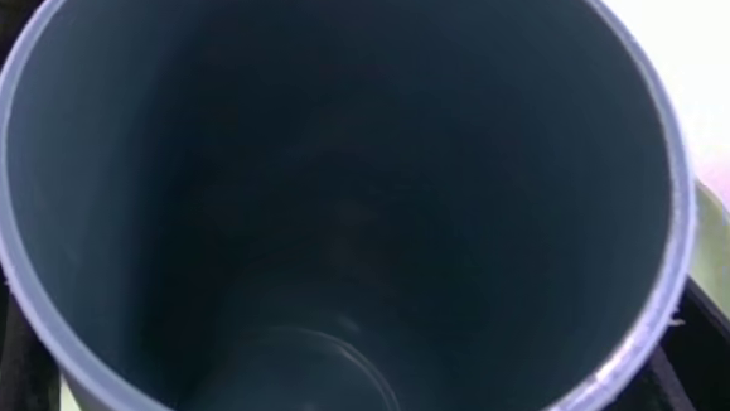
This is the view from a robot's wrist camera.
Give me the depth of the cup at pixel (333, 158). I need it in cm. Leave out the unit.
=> 13.5
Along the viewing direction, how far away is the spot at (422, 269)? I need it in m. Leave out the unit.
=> 0.144
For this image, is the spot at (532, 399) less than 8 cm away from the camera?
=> no
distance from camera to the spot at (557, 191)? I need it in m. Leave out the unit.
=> 0.107
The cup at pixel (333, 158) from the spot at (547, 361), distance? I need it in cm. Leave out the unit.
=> 4.9
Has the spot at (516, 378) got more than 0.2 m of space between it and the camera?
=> no
